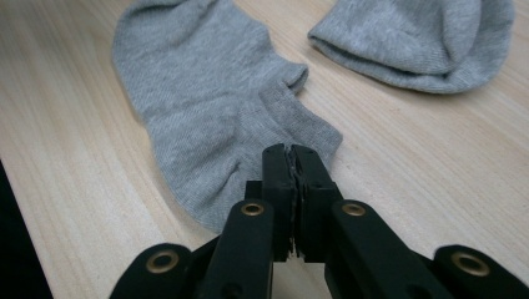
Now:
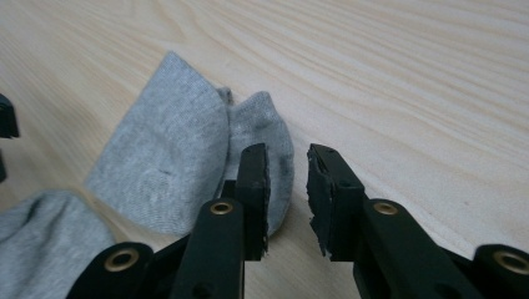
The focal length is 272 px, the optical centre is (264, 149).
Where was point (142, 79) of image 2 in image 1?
out of view
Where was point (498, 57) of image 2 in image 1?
out of view
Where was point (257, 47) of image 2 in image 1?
out of view
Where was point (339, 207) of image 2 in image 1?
on the gripper
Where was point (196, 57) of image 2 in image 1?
out of view
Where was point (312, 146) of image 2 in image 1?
on the gripper
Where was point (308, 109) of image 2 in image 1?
out of view
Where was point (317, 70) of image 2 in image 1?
out of view
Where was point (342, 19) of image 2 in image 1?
out of view
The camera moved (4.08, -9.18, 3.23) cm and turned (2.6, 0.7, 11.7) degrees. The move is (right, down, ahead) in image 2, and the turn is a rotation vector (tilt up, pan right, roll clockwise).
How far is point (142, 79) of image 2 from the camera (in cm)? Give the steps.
Match in image 1: out of view, so can't triangulate
Depth: about 17.1 cm
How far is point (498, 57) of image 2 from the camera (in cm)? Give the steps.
Match in image 1: out of view, so can't triangulate
Depth: about 14.8 cm
